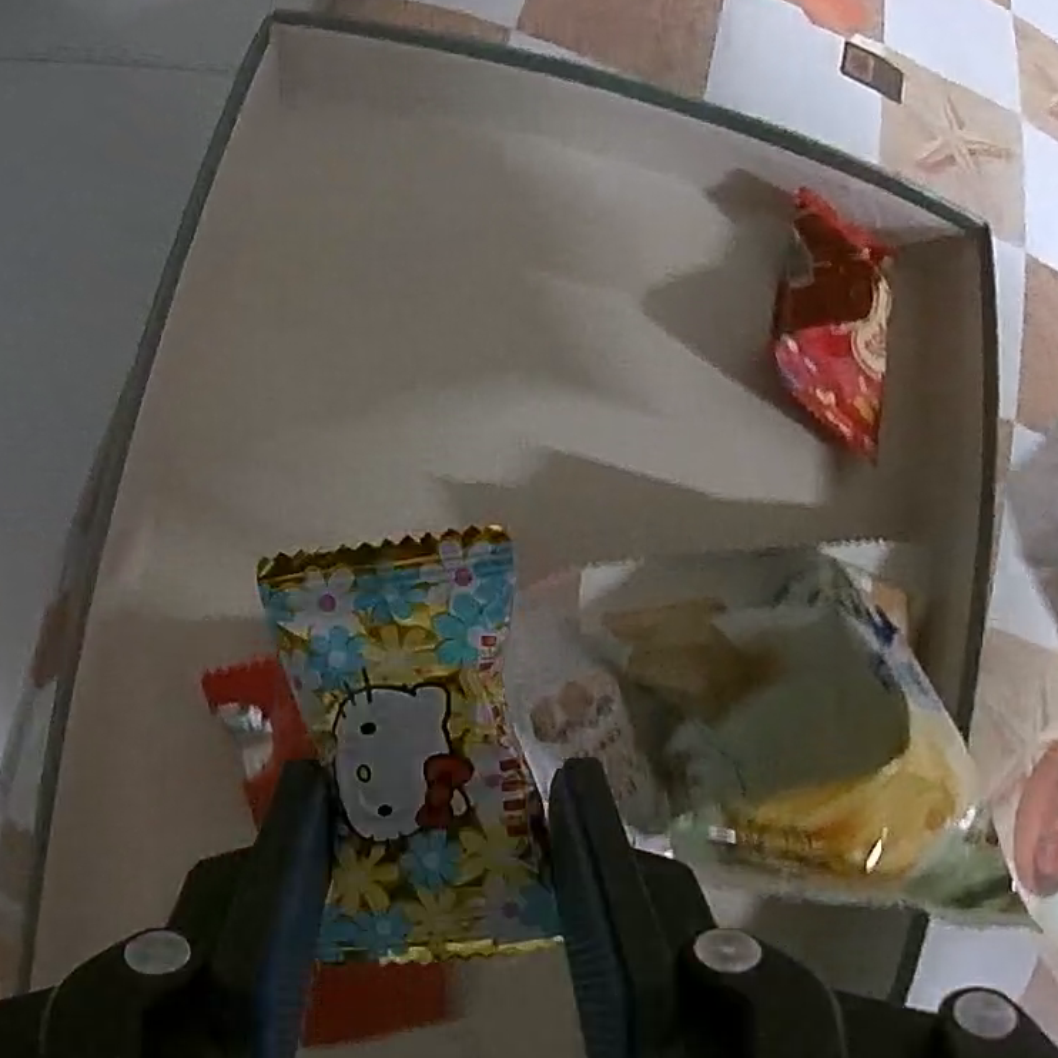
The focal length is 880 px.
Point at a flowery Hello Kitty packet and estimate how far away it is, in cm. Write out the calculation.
Pixel: (391, 639)
Edge pixels: (382, 543), (441, 958)
Apparent span = √((441 − 382)² + (958 − 543)²) = 419 px
Actual span ≈ 5.8 cm
Depth = focal length × actual span / apparent span = 880 × 5.8 / 419 = 12.2 cm
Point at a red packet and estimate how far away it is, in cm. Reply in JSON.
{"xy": [834, 298], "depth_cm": 21.1}
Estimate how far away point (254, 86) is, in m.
0.194
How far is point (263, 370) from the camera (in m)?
0.210
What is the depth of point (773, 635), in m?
0.172
